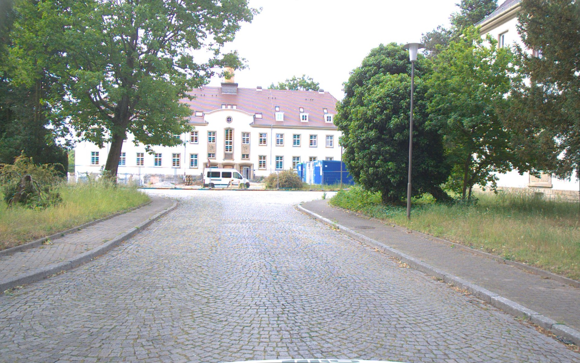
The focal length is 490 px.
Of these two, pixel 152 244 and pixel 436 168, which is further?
pixel 436 168

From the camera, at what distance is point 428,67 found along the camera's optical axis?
1999cm

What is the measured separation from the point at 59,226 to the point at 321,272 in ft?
25.8

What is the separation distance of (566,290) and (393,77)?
42.9ft

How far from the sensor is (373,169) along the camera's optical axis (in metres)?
18.3

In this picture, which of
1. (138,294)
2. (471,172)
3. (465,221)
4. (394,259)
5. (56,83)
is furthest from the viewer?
(56,83)

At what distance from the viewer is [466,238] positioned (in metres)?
11.5

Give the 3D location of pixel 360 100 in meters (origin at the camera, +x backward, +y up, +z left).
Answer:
(-19.88, 3.03, -2.68)

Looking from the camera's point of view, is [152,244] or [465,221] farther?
[465,221]

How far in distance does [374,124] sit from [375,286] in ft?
39.6

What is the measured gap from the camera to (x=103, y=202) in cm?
1873

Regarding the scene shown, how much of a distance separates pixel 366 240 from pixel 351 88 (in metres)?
9.34

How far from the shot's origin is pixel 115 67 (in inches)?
1023

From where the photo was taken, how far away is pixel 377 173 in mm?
18714

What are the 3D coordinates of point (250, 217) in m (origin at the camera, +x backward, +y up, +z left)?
(-18.45, -1.40, 1.67)

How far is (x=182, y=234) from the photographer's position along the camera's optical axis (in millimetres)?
13486

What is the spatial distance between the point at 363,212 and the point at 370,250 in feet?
28.1

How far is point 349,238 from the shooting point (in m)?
13.7

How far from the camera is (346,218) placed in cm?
1856

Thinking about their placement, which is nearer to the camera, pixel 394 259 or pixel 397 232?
pixel 394 259

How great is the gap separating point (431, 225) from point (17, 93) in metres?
26.3

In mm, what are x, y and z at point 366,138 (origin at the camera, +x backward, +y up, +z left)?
(-18379, 1457, -2709)

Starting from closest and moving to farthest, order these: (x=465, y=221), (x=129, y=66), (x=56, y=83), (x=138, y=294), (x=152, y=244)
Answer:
(x=138, y=294)
(x=152, y=244)
(x=465, y=221)
(x=129, y=66)
(x=56, y=83)
